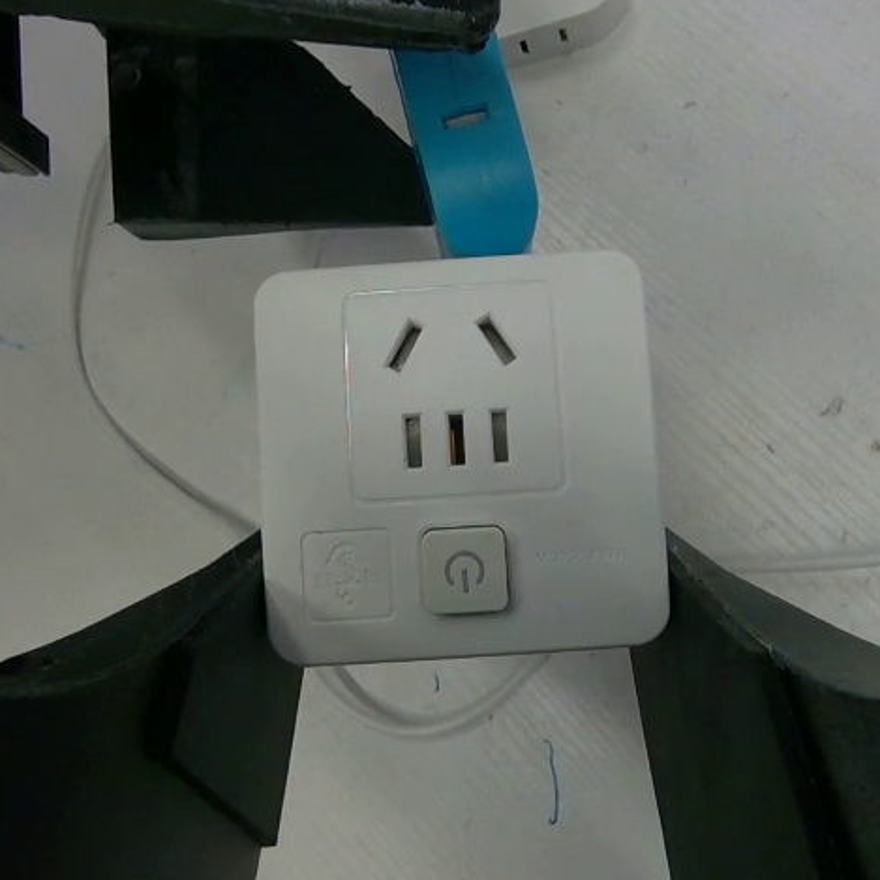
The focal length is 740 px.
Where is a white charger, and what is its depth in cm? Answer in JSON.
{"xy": [464, 496], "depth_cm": 10.6}
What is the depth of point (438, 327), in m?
0.11
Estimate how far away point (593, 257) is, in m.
0.11
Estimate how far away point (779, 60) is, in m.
0.22
